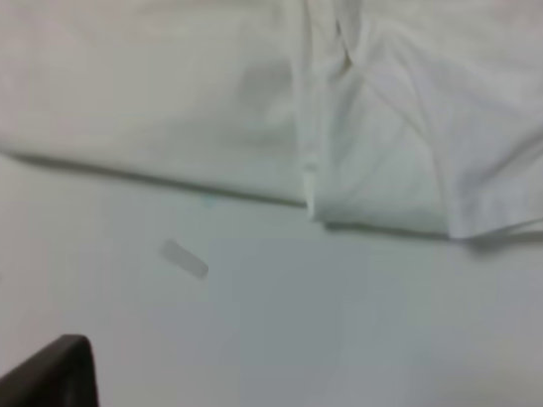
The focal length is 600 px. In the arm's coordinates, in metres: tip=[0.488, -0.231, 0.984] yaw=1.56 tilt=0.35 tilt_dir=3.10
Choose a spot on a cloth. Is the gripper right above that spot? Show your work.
Cloth: at (424, 103)
Spot straight below the gripper: (290, 253)
Offset right in the image ≈ 0.072 m
Offset up in the image ≈ 0.086 m
Image right, in the arm's axes = (cos(yaw), sin(yaw)) = (cos(1.56), sin(1.56)) = (0.011, 1.000)
Image up, in the arm's axes = (-sin(yaw), cos(yaw)) = (-1.000, 0.011)
Move = offset right × image right + offset up × image up = 0.072 × (0.011, 1.000) + 0.086 × (-1.000, 0.011) = (-0.085, 0.073) m
New position = tip + move = (0.488, -0.231) + (-0.085, 0.073) = (0.403, -0.158) m
Length of the move = √((-0.085)² + 0.073²) = 0.112 m
Lined up (within 0.02 m)? 0.112 ≥ 0.02, so no
